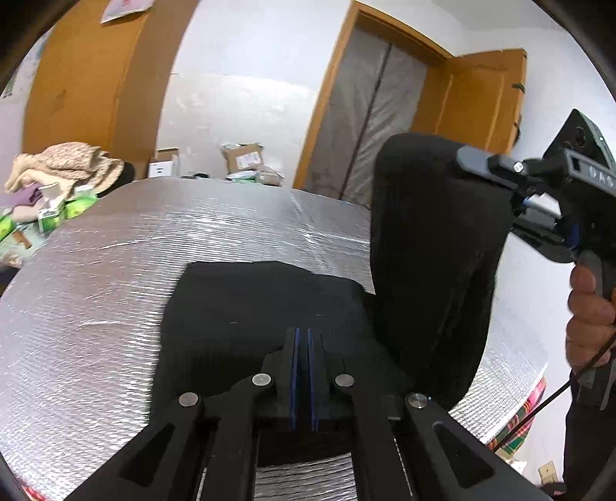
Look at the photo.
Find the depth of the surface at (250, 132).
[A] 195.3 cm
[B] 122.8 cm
[B]
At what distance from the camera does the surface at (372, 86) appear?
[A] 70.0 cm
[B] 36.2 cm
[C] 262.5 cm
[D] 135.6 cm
[D]
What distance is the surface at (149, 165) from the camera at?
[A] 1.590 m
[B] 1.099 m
[B]
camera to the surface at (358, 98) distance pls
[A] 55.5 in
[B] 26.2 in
[A]
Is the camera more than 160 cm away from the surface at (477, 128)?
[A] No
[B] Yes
[A]
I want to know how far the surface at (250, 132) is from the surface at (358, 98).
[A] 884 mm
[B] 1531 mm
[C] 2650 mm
[A]
